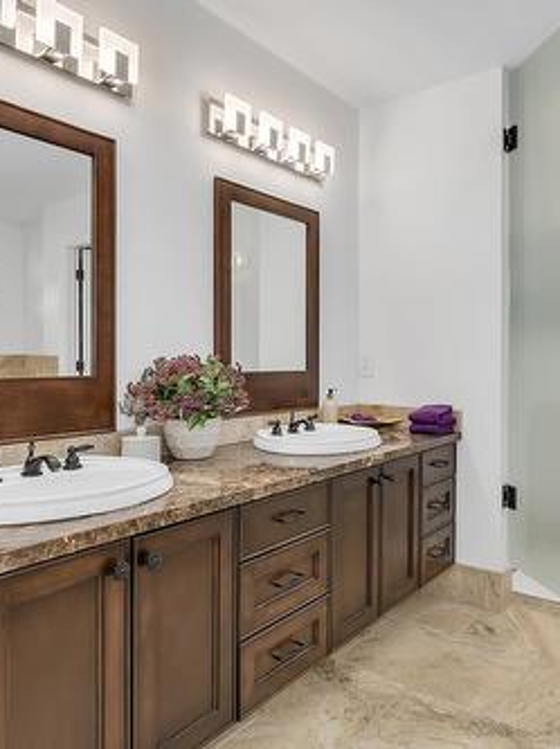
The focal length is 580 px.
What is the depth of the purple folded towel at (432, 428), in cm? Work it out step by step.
Opposite edges: (409, 429), (455, 428)
True size ~ 21.5 cm
Size in pixels = sqrt((455 - 409)**2 + (429 - 428)**2) = 46 px
Depth = focal length * true size / size in pixels = 580 * 21.5 / 46 = 271.1 cm
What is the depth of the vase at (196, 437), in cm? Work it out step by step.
Opposite edges: (163, 438), (221, 438)
True size ~ 20.0 cm
Size in pixels = 221 - 163 = 58 px
Depth = focal length * true size / size in pixels = 580 * 20.0 / 58 = 200.0 cm
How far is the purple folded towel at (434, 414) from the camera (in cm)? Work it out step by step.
Opposite edges: (409, 414), (454, 414)
True size ~ 21.4 cm
Size in pixels = 454 - 409 = 45 px
Depth = focal length * true size / size in pixels = 580 * 21.4 / 45 = 275.8 cm
